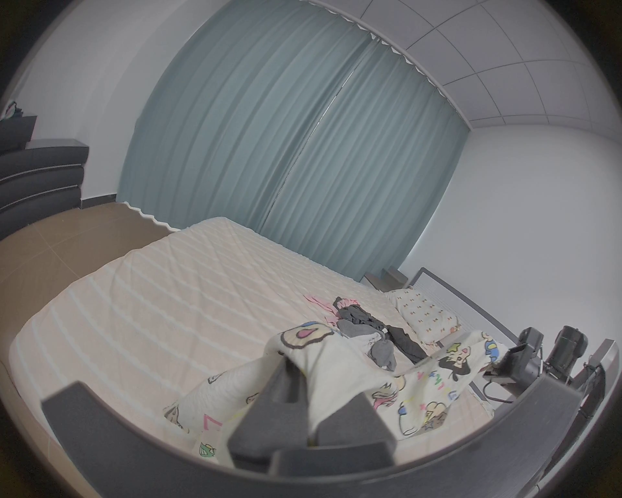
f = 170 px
Query: How far is the spot at (157,199) from where the picture was taken? In m, please.
Result: Around 1.24m.
Query: From the camera, how far is the spot at (312,251)? In m, please.
Result: It's 1.69m away.
Query: distance from camera to the spot at (367,311)? In m, please.
Result: The camera is 1.04m from the spot at (367,311).
Query: What distance is the spot at (346,308) from the camera at? In m, please.
Result: It's roughly 0.80m from the lens.
Query: The spot at (362,216): less than 0.8m from camera?
Result: No.
Query: Distance of the spot at (293,192) from the lens? In m, please.
Result: Depth: 1.45m.
